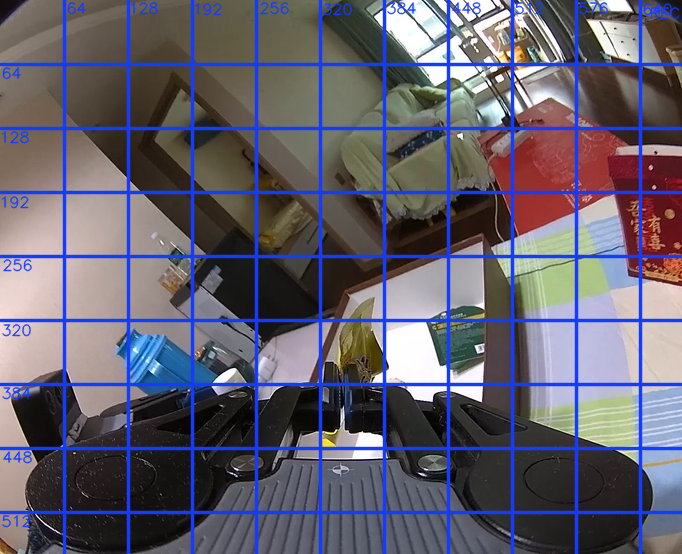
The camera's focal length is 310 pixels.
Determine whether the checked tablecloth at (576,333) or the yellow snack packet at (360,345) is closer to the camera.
the yellow snack packet
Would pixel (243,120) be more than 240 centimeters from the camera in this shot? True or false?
false
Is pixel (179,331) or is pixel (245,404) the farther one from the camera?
pixel (179,331)
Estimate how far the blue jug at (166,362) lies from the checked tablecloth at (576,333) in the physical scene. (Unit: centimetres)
64.8 centimeters
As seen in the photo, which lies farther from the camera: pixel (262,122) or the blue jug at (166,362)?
pixel (262,122)
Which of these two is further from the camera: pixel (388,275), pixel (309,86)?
pixel (309,86)
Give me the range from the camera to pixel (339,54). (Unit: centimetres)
305.6 centimeters
